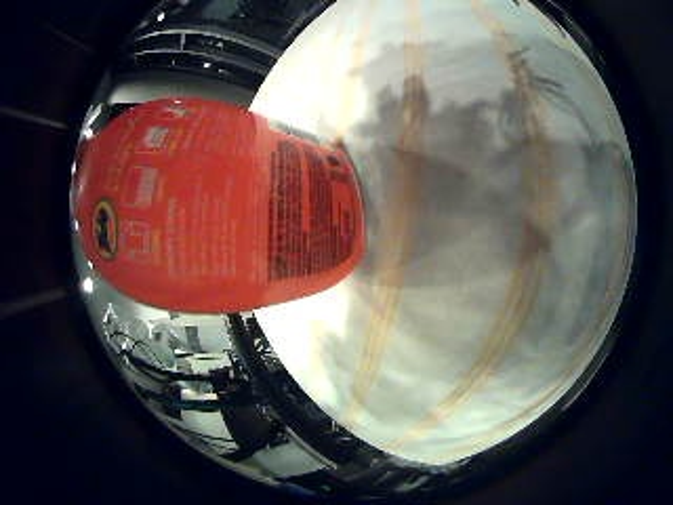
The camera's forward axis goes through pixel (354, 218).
> Find the distance between the point at (442, 192) and the camera. Give it in centimeters. Just the number.
6.8
> Is the point at (423, 232) farther from the camera than the point at (234, 93), or is it the other way around?
point at (234, 93)
> depth from camera for the point at (327, 240)
Give it in centimeters. Just the number.
7.2
> Determine the distance from the point at (379, 270) to the point at (381, 160). Give it in centimeters. Just the number.
6.4
> please estimate depth for the point at (417, 211)
Give it in centimeters. Just the number.
7.5
> What is the depth value of the point at (379, 270) (centimeters)? Just the number.
8.5
